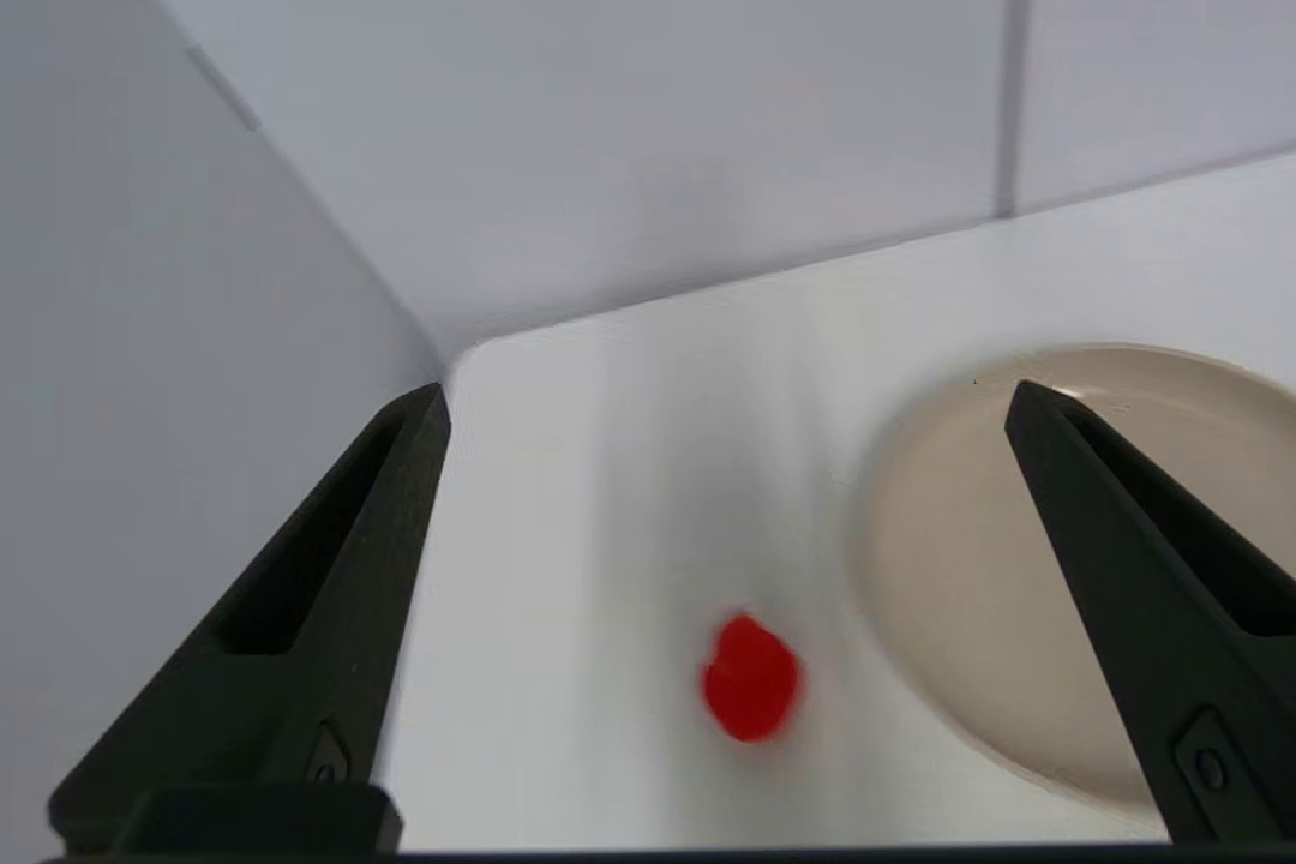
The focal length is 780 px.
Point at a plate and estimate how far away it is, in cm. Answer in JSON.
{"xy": [982, 600], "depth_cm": 34.9}
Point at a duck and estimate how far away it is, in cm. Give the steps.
Position in the image: (751, 679)
Edge pixels: (715, 722), (783, 639)
Size in the image = √((783 - 715)² + (722 - 639)²) = 107 px
True size ≈ 4.7 cm
Distance = focal length × true size / size in the image = 780 × 4.7 / 107 = 34.3 cm
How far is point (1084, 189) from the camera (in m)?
0.476
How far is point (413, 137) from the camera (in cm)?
44.1
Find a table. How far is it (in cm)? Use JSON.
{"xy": [619, 481], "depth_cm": 44.9}
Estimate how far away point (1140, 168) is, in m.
0.467
